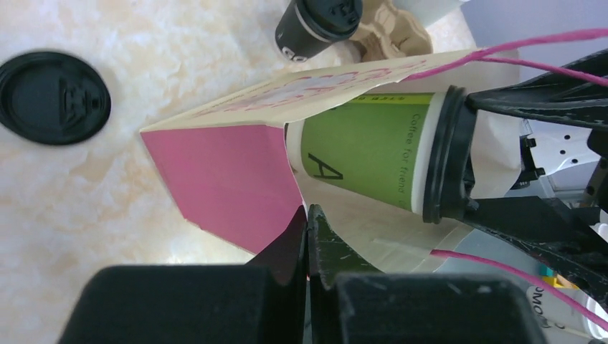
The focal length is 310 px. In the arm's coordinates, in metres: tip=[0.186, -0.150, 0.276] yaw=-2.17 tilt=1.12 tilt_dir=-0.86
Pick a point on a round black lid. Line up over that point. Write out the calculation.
Round black lid: pixel (334, 13)
Spot straight below the gripper: (208, 222)
Gap right in the image ≈ 0.105 m
Gap up in the image ≈ 0.240 m
Image right, in the arm's axes = (cos(yaw), sin(yaw)) = (cos(-2.17), sin(-2.17)) = (-0.564, -0.826)
Image up, in the arm's axes = (-sin(yaw), cos(yaw)) = (0.826, -0.564)
Move = gap right * image right + gap up * image up = 0.105 * (-0.564, -0.826) + 0.240 * (0.826, -0.564) = (0.139, -0.222) m
New position = tip + move = (0.186, -0.150) + (0.139, -0.222) = (0.325, -0.372) m
Distance to move = sqrt(0.139^2 + (-0.222)^2) = 0.262 m
Lined up already (within 0.02 m)? 0.262 >= 0.02, so no
